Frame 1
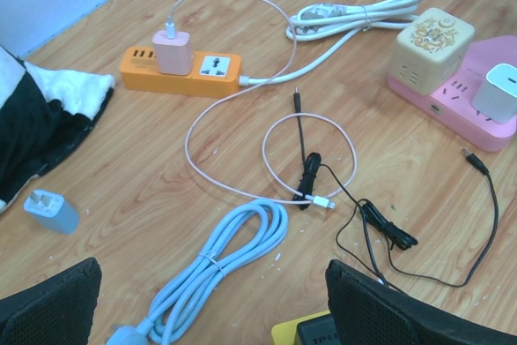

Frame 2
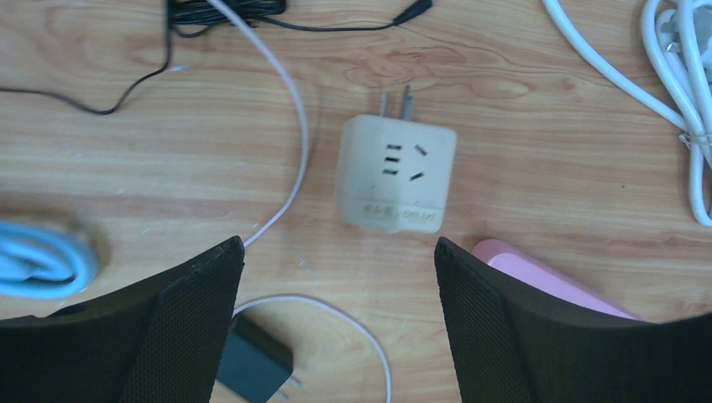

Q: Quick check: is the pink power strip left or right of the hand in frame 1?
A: right
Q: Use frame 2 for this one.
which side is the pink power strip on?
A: right
